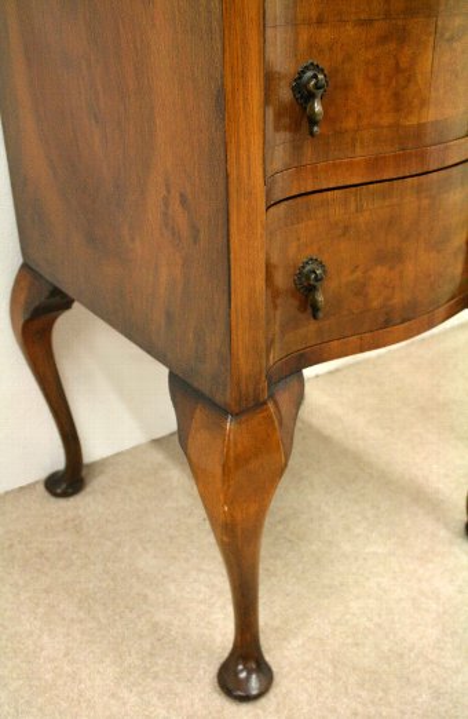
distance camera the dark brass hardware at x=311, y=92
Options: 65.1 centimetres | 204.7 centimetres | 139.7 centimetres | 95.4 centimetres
95.4 centimetres
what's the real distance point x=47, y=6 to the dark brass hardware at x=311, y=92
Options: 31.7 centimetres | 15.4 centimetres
31.7 centimetres
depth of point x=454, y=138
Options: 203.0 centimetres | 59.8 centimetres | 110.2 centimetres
110.2 centimetres
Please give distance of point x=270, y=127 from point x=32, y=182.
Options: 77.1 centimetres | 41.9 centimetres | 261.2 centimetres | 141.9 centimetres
41.9 centimetres
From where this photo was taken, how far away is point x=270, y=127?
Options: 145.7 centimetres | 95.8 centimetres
95.8 centimetres
